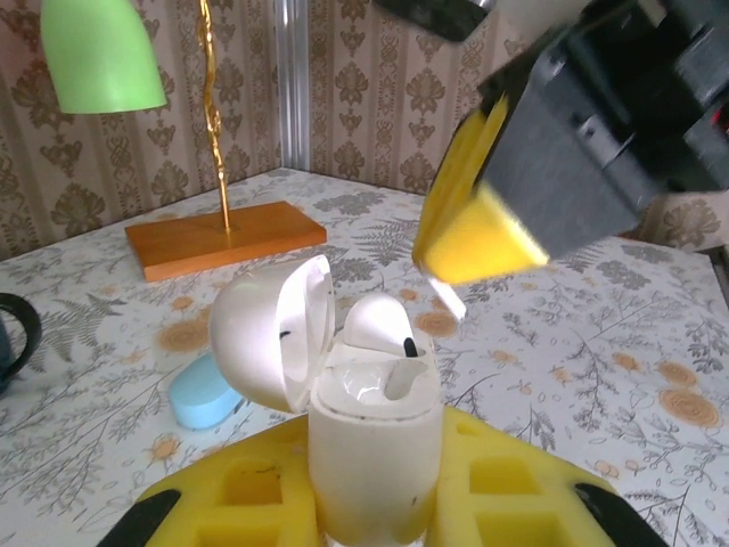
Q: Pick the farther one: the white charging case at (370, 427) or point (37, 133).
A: point (37, 133)
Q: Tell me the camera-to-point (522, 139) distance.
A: 13.4 centimeters
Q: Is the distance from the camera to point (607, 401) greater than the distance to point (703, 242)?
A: nope
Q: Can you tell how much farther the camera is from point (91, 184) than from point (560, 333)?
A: 15.3 centimeters
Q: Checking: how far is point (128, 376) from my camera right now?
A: 33.0 centimeters
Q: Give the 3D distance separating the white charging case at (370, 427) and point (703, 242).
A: 74.5 centimeters
